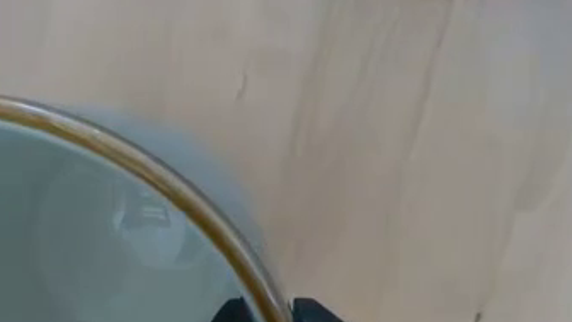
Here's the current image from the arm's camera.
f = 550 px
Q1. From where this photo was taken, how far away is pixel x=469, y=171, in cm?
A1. 22.6cm

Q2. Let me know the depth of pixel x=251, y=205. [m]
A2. 0.211m

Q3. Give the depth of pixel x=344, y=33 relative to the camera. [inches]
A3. 8.5in

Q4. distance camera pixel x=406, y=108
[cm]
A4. 22.0cm

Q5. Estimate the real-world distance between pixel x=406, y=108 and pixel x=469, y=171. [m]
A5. 0.036m

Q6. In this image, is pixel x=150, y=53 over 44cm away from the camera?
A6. no

